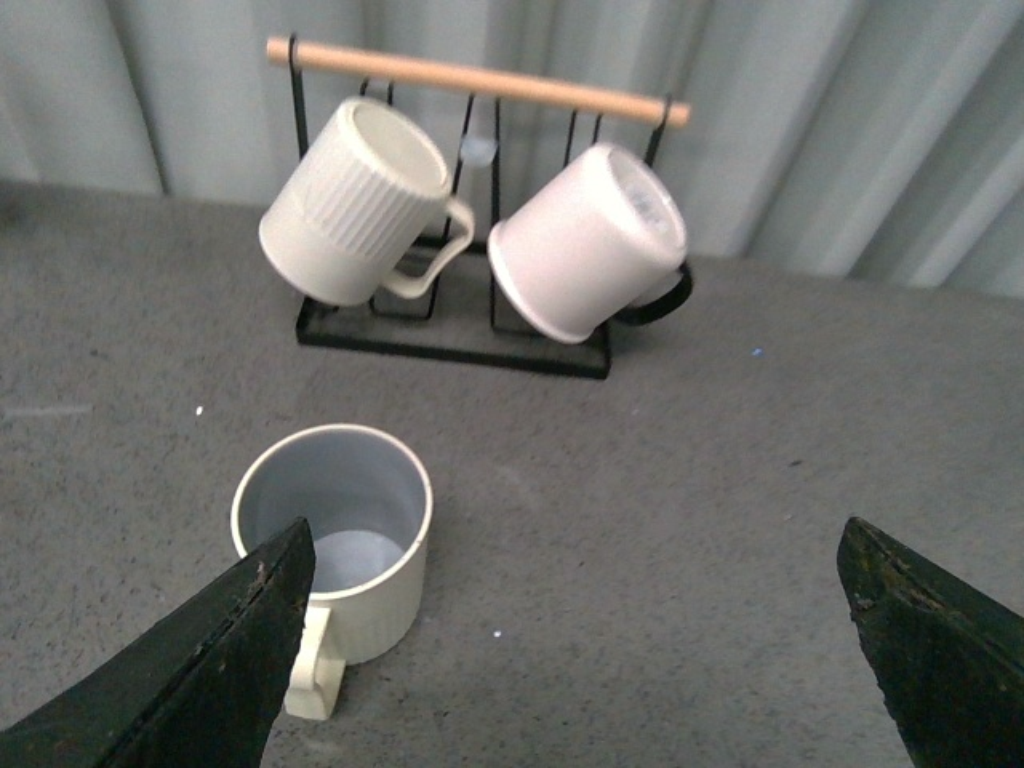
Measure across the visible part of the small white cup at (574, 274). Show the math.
True size ≈ 11.7 cm
Opposite edges: (523, 318), (669, 196)
Size in the image = sqrt((669 - 523)^2 + (318 - 196)^2) = 190 px
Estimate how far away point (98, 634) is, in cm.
30.5
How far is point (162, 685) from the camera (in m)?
0.064
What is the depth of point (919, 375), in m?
0.525
